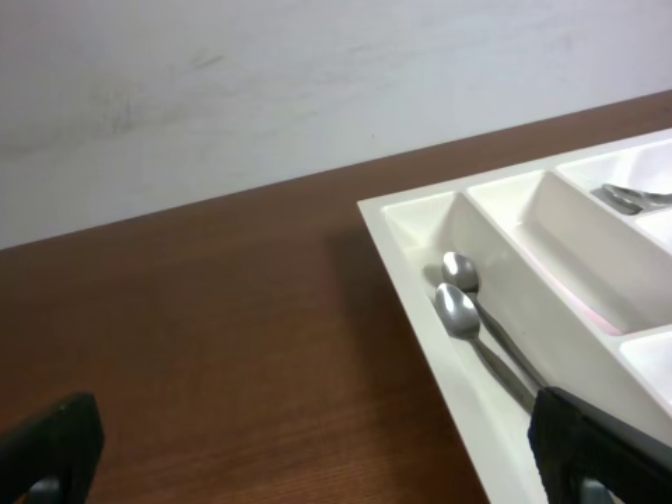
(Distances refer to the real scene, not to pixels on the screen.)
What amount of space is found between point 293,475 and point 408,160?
0.442 m

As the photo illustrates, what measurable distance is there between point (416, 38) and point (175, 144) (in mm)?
330

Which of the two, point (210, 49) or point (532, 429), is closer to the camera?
point (532, 429)

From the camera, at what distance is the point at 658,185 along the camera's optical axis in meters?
0.436

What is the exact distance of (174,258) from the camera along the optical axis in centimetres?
50.2

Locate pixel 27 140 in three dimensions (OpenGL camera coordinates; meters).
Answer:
(-0.383, 0.138, -0.545)

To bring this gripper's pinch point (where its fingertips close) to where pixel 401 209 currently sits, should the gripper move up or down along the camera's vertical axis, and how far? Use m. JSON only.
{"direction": "up", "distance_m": 0.072}

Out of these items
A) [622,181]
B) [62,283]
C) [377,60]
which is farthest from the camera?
[377,60]

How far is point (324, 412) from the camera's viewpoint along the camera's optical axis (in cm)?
29.7

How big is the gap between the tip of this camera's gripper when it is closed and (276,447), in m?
0.209

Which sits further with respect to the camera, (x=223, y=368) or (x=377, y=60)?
(x=377, y=60)

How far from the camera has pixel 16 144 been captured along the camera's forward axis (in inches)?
21.47

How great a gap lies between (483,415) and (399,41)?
0.478 metres

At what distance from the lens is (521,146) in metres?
0.580

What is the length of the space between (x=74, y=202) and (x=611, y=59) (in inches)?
29.11

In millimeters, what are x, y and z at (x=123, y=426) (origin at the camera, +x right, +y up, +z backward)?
(-151, -124, -315)

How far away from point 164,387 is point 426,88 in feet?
1.556

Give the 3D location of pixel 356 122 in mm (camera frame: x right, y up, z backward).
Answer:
(26, 171, -601)

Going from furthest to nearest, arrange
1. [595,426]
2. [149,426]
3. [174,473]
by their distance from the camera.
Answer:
[149,426]
[174,473]
[595,426]

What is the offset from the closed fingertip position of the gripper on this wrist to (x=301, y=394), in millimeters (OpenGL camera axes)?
(-19, -64, -218)

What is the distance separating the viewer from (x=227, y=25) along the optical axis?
52.0 cm

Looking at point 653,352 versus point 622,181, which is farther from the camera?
point 622,181

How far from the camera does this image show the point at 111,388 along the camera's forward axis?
348 mm

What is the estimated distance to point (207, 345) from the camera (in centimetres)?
37.2

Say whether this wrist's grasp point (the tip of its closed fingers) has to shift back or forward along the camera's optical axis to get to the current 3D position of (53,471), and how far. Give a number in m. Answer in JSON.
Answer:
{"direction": "back", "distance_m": 0.017}

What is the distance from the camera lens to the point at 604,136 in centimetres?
56.0

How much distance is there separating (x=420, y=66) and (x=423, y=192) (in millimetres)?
244
